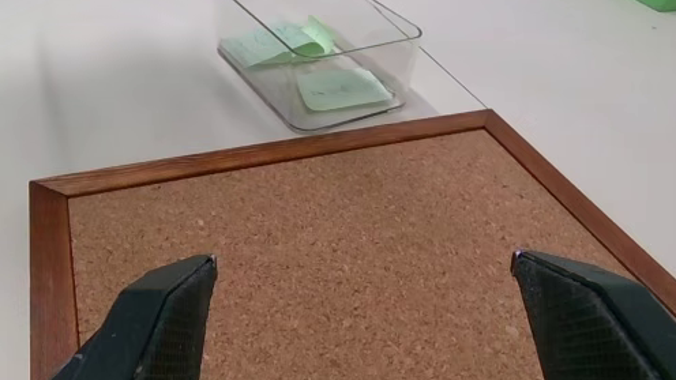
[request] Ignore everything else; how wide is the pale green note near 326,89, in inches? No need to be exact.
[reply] 1
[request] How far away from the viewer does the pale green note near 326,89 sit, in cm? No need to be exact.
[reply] 38
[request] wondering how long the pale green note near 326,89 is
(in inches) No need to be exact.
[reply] 2
